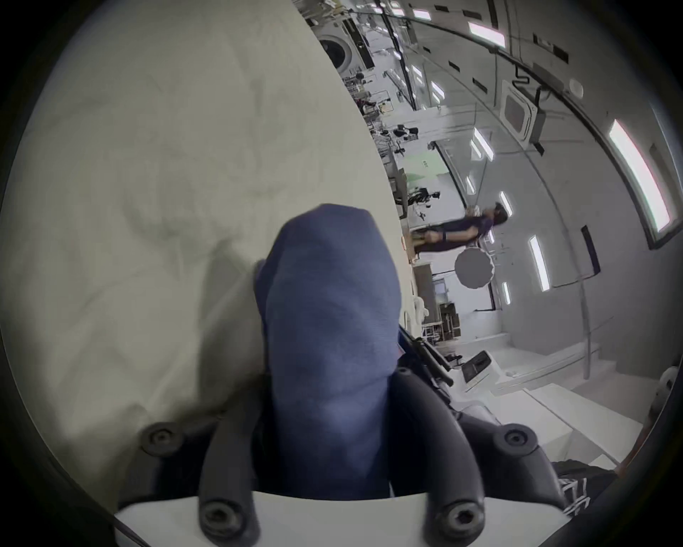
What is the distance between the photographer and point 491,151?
370.8cm

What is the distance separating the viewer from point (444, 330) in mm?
6400

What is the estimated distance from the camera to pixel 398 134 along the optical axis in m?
4.116

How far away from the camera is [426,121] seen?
5317 mm

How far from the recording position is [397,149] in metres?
4.684

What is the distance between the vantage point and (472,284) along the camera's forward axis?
127.92 inches

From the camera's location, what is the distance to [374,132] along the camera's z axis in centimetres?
424.2

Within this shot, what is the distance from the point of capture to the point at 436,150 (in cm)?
501.2
